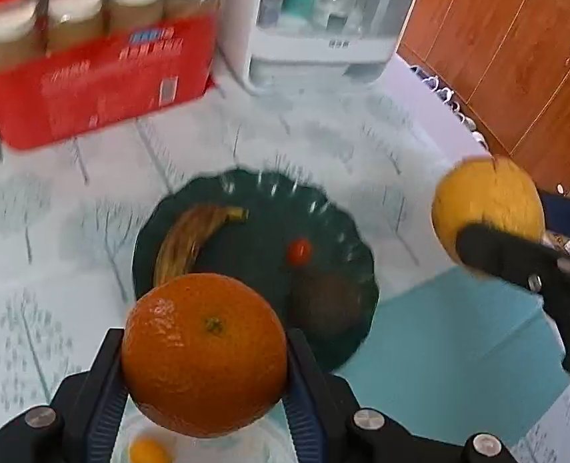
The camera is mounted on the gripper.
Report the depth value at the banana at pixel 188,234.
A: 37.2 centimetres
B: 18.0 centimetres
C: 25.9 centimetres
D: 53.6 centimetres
A
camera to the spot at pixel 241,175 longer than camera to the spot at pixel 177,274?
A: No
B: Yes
B
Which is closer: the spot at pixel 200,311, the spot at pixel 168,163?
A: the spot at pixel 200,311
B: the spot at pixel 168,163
A
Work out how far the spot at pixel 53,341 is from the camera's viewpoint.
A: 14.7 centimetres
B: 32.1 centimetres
B
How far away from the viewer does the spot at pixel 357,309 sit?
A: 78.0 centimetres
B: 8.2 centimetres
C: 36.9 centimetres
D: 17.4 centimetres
C
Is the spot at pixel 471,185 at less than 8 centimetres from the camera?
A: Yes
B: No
B
